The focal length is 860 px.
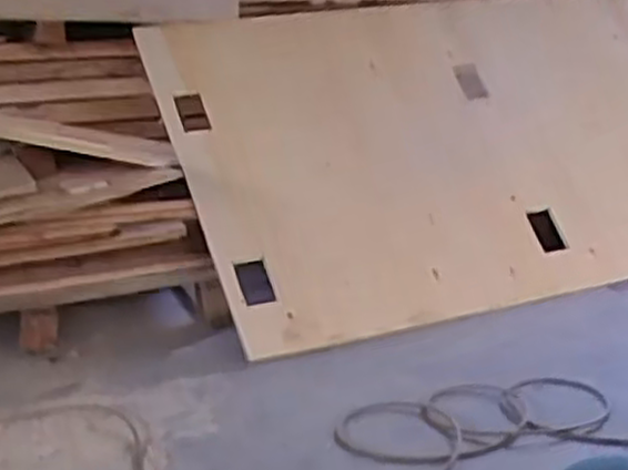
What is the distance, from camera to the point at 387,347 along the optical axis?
2187 mm

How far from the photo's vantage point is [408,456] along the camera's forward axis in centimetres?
160.0

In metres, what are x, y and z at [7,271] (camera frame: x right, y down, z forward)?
(-0.755, 0.091, 2.157)

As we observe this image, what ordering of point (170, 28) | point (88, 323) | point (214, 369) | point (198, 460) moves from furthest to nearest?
1. point (170, 28)
2. point (88, 323)
3. point (214, 369)
4. point (198, 460)

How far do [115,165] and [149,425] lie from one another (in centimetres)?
75.5

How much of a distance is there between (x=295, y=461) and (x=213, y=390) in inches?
16.27

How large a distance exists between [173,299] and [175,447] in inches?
27.14

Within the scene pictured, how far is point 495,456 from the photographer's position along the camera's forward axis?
1.546m

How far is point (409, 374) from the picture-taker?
1.957 meters

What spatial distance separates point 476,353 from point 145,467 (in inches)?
33.64

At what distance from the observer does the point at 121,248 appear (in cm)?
224.2

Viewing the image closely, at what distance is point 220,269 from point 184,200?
0.687ft

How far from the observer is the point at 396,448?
1636 mm

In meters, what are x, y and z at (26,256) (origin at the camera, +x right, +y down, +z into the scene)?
(-0.705, 0.055, 2.147)

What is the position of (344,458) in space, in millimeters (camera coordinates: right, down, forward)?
(57, 416, 1580)

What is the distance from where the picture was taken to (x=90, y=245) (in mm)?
2202

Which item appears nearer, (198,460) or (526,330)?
(198,460)

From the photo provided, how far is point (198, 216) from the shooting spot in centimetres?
235.7

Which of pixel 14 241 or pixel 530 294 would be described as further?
pixel 530 294

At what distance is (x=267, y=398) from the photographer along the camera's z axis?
1.864 meters

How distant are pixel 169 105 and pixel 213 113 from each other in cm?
13.7

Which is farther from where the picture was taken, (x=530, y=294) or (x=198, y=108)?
(x=198, y=108)

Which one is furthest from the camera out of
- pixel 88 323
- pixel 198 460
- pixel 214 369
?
pixel 88 323
